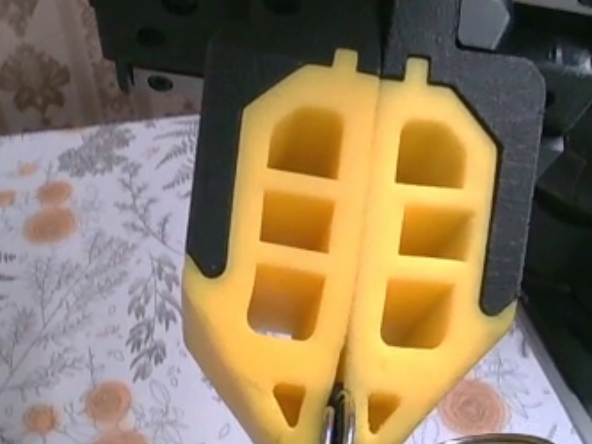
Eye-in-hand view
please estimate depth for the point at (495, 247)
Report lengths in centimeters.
10.5 cm
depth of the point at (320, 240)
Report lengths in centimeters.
10.6 cm
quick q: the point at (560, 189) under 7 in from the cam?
No
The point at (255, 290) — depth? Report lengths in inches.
4.2 in
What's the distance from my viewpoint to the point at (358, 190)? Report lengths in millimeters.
103 mm
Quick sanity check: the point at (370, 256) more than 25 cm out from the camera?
No
